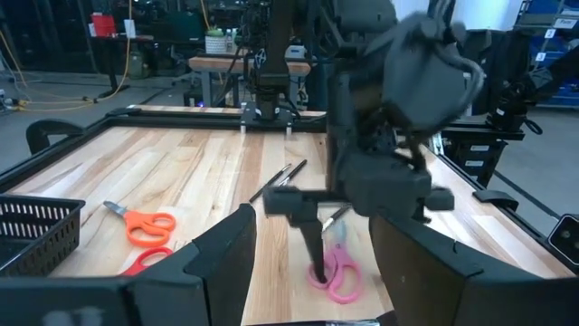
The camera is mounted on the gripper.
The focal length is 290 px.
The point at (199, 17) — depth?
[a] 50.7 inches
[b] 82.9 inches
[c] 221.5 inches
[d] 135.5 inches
[d]
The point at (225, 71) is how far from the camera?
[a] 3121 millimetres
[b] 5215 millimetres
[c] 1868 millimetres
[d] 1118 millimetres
[c]
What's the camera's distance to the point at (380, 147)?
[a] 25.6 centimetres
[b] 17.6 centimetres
[a]
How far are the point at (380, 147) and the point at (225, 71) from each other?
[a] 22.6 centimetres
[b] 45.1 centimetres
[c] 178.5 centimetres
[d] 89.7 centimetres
[c]
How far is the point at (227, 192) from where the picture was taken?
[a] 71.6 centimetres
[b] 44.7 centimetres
[b]
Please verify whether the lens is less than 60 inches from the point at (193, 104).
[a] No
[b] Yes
[a]
